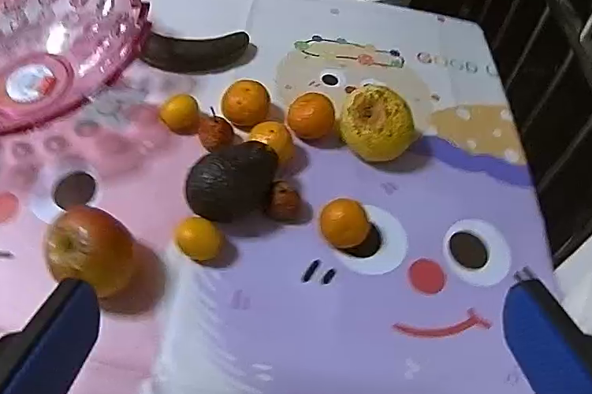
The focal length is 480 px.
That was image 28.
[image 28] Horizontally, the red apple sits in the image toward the left.
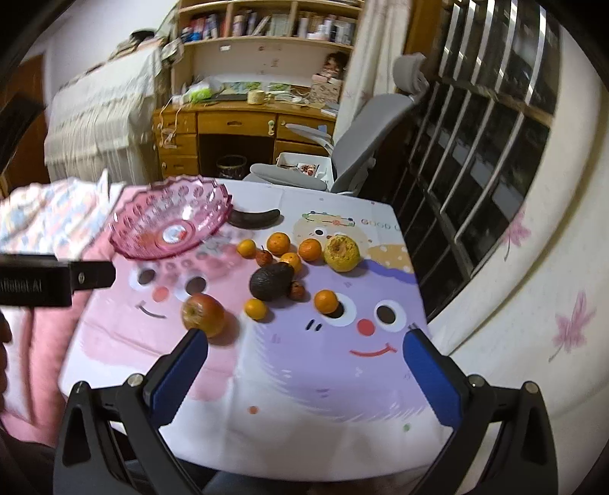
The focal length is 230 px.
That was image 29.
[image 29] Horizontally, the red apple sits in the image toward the left.
